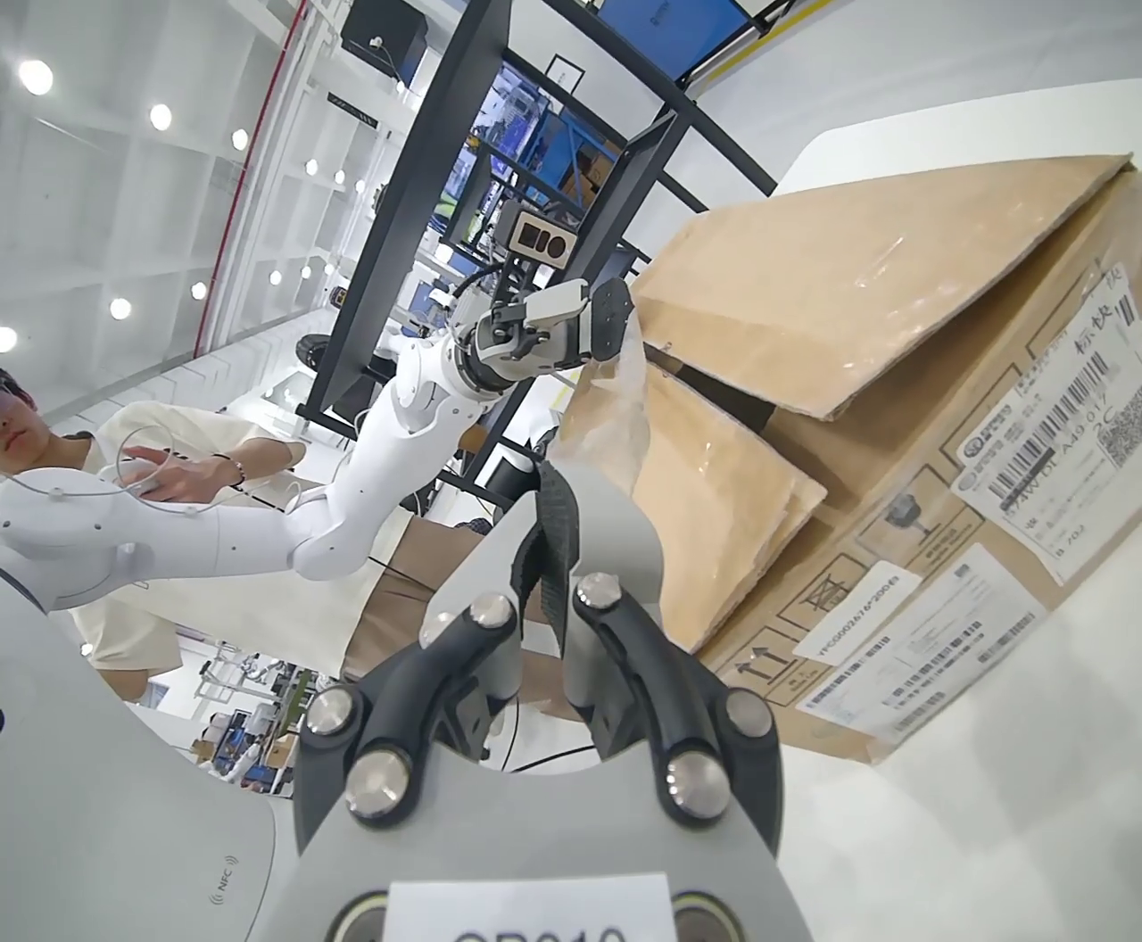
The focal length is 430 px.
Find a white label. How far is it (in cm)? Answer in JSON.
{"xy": [957, 629], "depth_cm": 17.9}
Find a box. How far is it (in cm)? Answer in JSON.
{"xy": [949, 426], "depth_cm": 12.9}
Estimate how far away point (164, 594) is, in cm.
71.7
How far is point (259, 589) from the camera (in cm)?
77.6
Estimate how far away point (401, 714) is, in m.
0.07
